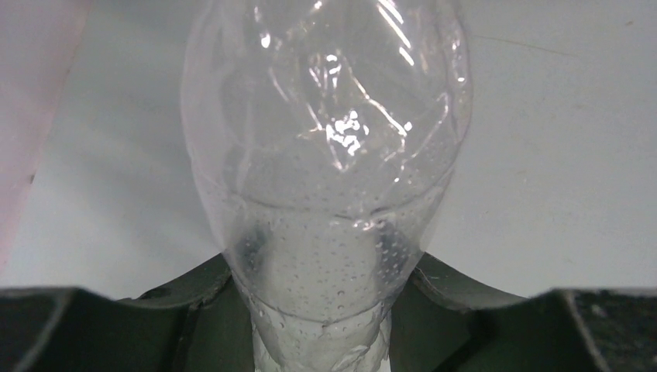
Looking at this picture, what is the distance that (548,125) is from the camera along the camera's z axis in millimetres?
248

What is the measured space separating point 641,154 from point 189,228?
1.319 ft

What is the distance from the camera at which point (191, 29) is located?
1.303 feet

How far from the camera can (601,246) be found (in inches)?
9.00

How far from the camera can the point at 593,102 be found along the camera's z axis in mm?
239

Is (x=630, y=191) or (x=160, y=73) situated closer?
(x=630, y=191)

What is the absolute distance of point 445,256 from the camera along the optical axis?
0.874ft

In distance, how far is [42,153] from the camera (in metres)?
0.495

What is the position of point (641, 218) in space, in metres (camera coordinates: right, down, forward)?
(0.209, 0.021, 0.222)

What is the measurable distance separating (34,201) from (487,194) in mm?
610

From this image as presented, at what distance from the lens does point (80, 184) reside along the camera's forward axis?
1.485 feet

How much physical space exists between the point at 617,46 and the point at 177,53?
432 millimetres

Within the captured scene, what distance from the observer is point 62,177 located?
1.541 feet

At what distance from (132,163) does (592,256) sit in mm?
475

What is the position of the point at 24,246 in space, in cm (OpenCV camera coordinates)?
(-45.5, 8.9, 49.0)

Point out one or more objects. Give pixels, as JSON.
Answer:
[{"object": "clear bottle", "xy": [325, 155]}]

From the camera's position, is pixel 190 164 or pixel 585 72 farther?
pixel 190 164

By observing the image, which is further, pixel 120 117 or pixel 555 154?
pixel 120 117
